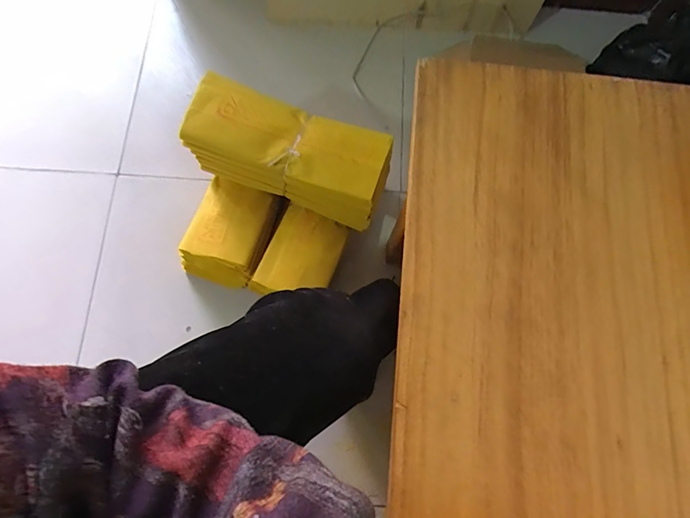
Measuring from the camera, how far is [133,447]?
0.721 ft

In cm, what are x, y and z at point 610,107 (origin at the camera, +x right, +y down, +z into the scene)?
(25.3, -14.5, 38.9)

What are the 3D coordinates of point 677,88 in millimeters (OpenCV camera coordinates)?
(326, -167, 399)

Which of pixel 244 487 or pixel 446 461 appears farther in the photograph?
pixel 446 461

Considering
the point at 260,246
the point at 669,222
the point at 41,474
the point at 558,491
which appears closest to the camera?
the point at 41,474

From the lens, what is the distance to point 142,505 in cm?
21.1

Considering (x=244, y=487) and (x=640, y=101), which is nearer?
(x=244, y=487)

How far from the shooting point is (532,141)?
382mm

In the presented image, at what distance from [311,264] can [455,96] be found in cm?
39.5

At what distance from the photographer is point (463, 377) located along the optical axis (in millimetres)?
324

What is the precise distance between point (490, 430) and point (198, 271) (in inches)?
22.98

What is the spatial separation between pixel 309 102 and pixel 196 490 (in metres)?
1.114

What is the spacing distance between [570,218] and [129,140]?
0.911 m

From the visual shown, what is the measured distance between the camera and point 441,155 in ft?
1.225

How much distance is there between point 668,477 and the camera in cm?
31.1

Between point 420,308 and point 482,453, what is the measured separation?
11.8 cm

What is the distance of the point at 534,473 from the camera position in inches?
12.17

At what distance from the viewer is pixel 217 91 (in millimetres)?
630

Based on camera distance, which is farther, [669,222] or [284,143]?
[284,143]

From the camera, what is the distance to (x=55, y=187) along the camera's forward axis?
822 millimetres

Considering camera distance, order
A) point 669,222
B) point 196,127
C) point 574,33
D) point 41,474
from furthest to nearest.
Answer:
point 574,33 → point 196,127 → point 669,222 → point 41,474

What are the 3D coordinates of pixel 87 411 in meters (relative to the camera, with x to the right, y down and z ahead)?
(-0.132, 0.078, 0.208)

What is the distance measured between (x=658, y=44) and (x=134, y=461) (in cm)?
108.2
